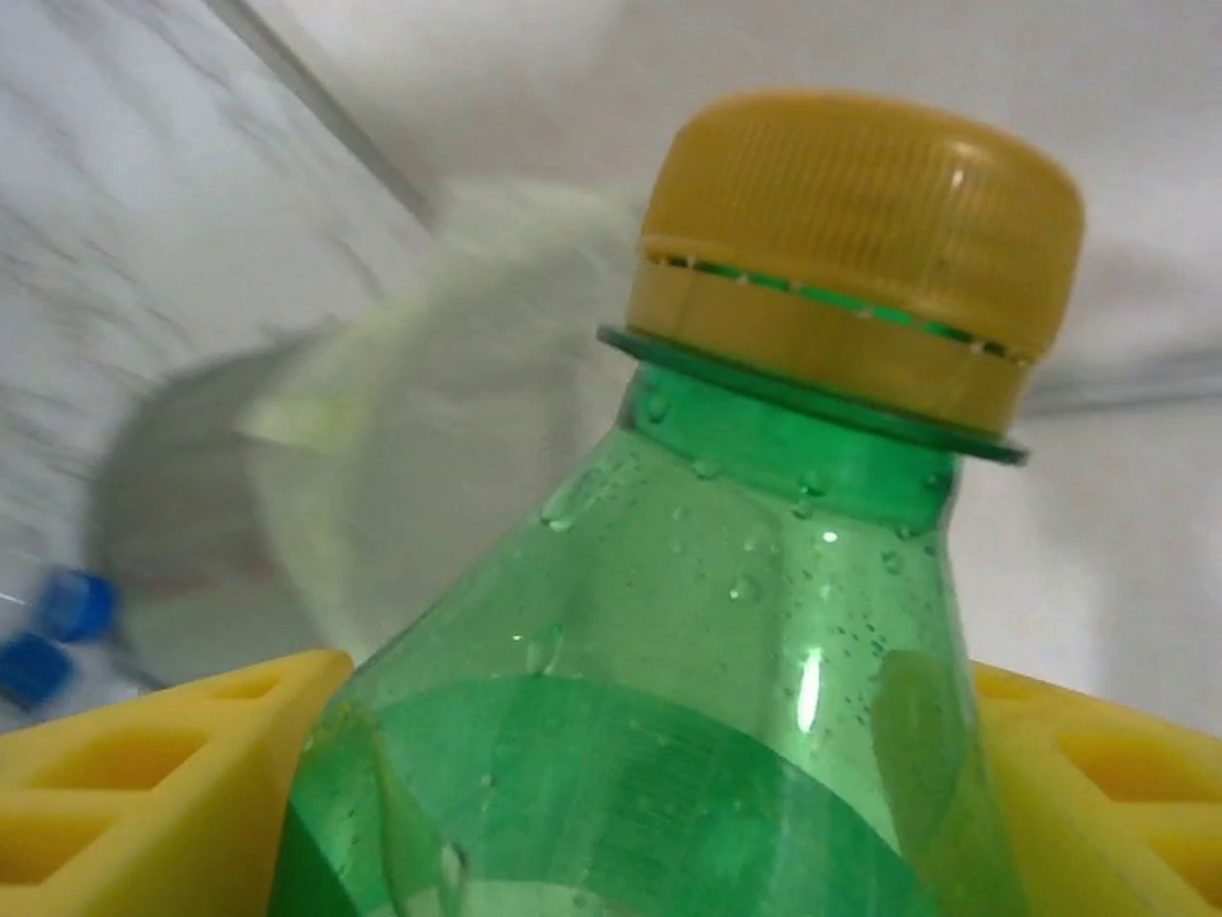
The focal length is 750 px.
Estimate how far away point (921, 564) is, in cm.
7.0
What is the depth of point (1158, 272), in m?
0.630
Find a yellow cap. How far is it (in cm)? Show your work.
Pixel: (860, 249)
Opposite edges: (817, 387), (904, 104)
Span in the image = sqrt((904 - 817)^2 + (387 - 104)^2) = 296 px
Actual span ≈ 2.6 cm
Distance from the camera = focal length * actual span / span in the image = 750 * 2.6 / 296 = 6.6 cm
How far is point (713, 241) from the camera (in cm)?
7.0
